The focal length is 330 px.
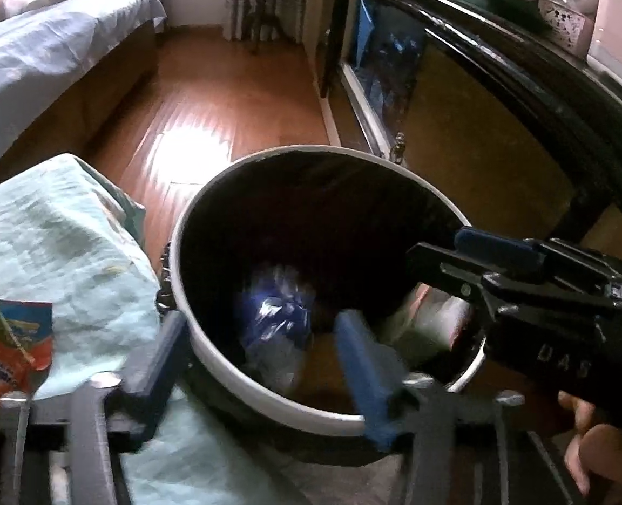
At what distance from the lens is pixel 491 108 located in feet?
0.943

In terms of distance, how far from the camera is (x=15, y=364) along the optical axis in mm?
118

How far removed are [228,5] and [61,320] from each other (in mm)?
2322

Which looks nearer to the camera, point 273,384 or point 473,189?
point 273,384

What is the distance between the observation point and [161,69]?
4.916ft

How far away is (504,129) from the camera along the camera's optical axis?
0.899ft

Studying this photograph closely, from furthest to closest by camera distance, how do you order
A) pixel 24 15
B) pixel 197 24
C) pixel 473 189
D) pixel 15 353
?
pixel 197 24
pixel 24 15
pixel 473 189
pixel 15 353

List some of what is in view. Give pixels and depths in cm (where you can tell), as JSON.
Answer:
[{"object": "blue plastic bag", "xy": [276, 313]}, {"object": "pale green cloth", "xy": [61, 245], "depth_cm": 18.7}, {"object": "dark cabinet", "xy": [493, 55], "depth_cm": 25.6}]

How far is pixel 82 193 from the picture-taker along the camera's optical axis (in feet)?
0.735

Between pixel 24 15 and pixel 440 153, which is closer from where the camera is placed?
pixel 440 153

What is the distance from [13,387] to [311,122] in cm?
133.5

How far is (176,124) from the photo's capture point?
1.168 metres

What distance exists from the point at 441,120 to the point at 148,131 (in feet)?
3.644

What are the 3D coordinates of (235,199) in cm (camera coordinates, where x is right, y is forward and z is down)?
(-5.3, 22.8, -3.7)

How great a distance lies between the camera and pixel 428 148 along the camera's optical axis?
0.436m

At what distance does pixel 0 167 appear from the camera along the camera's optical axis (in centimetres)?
47.1

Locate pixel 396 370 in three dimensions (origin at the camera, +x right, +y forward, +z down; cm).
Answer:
(2.4, 8.7, 3.2)

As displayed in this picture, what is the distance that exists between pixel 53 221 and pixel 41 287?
57 millimetres
